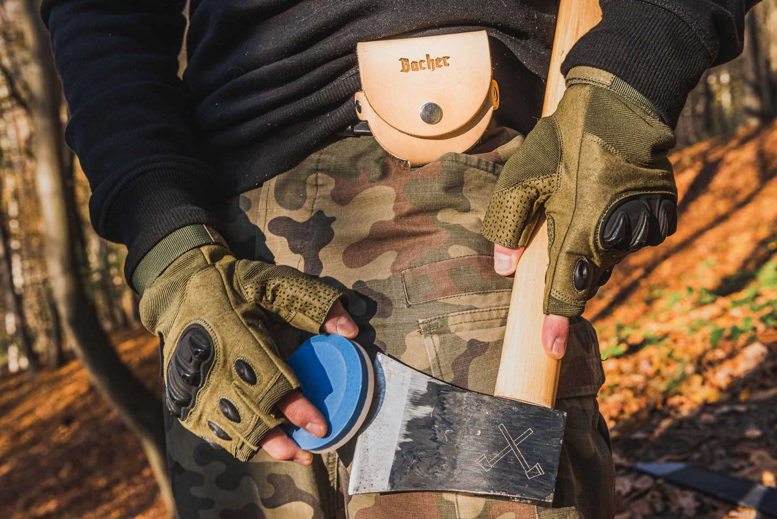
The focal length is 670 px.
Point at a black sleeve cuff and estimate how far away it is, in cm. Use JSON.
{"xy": [152, 208], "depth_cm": 51.0}
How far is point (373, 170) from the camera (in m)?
0.50
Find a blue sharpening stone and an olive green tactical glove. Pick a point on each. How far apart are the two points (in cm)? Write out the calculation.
Blue sharpening stone: at (333, 388), depth ≈ 46.2 cm
Olive green tactical glove: at (587, 185), depth ≈ 43.9 cm
Offset in the image plane ≈ 21.6 cm
Depth offset = 46.2 - 43.9 = 2.3 cm
Distance = sqrt(offset in the image plane^2 + depth offset^2) = sqrt(21.6^2 + 2.3^2) = 21.7 cm
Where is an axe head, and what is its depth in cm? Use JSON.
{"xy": [453, 440], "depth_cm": 44.2}
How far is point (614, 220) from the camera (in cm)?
43.4
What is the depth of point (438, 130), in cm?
47.8
